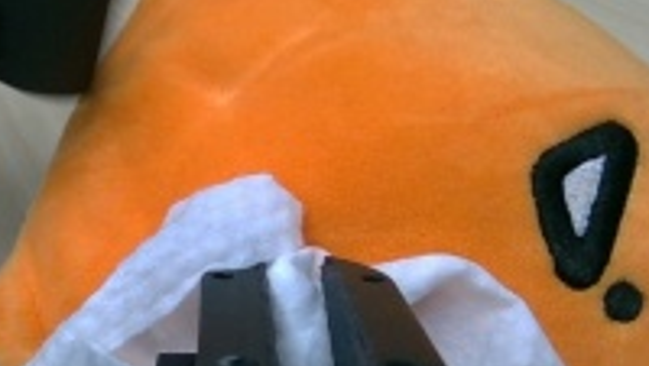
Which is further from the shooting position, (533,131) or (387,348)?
(533,131)

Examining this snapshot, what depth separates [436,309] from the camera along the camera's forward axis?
95 mm

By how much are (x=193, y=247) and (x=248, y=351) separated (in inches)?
1.26

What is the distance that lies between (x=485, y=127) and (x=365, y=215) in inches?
0.81

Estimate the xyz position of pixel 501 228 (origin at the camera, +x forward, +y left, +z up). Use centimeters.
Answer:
(10.1, -2.4, -0.7)

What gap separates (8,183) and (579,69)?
8.54 inches

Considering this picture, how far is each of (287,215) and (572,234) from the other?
0.039m

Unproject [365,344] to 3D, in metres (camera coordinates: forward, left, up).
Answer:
(0.076, -0.004, -0.018)

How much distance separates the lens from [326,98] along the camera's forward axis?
0.419ft

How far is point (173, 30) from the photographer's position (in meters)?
0.137

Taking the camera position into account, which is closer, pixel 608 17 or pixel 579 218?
pixel 579 218

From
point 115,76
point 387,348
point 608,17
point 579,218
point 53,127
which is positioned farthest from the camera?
point 608,17

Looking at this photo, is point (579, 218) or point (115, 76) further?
point (115, 76)

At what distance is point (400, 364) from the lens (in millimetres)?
72

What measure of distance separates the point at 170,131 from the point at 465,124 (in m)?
0.057

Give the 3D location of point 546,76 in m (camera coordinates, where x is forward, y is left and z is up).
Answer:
(0.104, -0.030, 0.014)

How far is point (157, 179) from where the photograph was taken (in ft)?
0.402

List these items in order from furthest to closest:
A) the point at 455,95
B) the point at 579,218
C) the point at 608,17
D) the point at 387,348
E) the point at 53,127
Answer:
the point at 608,17 → the point at 53,127 → the point at 455,95 → the point at 579,218 → the point at 387,348

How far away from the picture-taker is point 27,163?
0.874ft

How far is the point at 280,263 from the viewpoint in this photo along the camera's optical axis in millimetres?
100

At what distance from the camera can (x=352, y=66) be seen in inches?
5.03

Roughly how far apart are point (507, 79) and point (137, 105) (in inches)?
2.86

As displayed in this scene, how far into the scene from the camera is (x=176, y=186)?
0.118 metres
